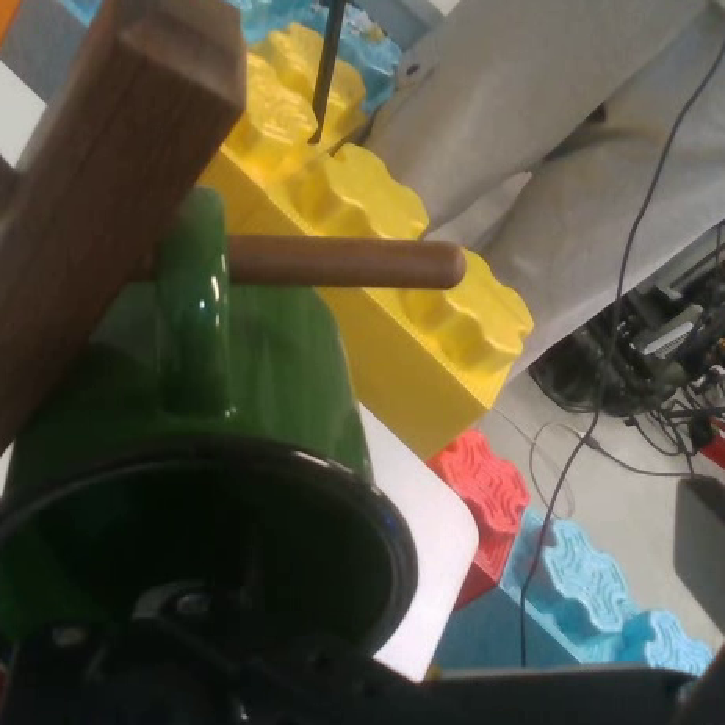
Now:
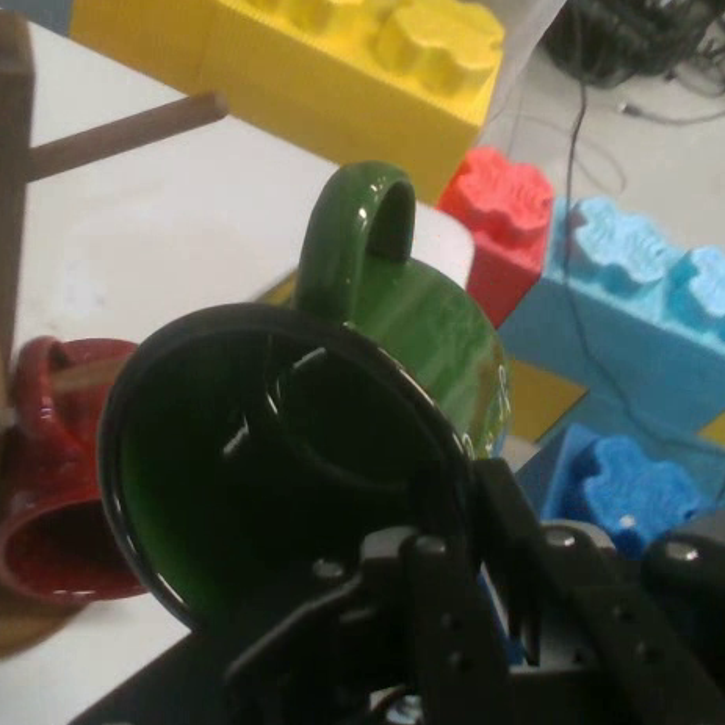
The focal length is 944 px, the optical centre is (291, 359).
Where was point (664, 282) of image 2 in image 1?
[617, 637]
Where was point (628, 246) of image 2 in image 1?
[592, 585]
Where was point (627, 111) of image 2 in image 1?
[585, 441]
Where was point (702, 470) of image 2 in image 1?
out of view
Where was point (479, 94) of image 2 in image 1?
[494, 376]
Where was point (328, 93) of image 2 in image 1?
[344, 321]
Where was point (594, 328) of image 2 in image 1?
[535, 660]
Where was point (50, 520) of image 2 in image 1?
out of view
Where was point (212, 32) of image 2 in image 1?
[248, 221]
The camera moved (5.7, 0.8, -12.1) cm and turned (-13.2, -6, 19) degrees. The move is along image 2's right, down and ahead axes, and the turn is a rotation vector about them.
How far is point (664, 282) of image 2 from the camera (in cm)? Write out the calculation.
Match in image 1: (617, 637)
Lens distortion: small
With the camera's turn undone = (617, 637) rotated by (13.2, 6, -19) degrees = (760, 285)
Parallax in x = 760 - 664 = 96 px
Pixels from centre = 760 - 291 = 469 px
Depth = (focal length * move right - pixels from centre * move ahead) / parallax = (944 * 5.7 - 469 * (-12.1)) / 96 = (5380.8 - (-5674.9)) / 96 = 11055.7 / 96 = 115.2 cm
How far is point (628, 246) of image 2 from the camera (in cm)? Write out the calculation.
Match in image 1: (592, 585)
Lens distortion: small
With the camera's turn undone = (592, 585) rotated by (13.2, 6, -19) degrees = (721, 243)
Parallax in x = 721 - 628 = 93 px
Pixels from centre = 721 - 291 = 430 px
Depth = (focal length * move right - pixels from centre * move ahead) / parallax = (944 * 5.7 - 430 * (-12.1)) / 93 = (5380.8 - (-5203)) / 93 = 10583.8 / 93 = 113.8 cm
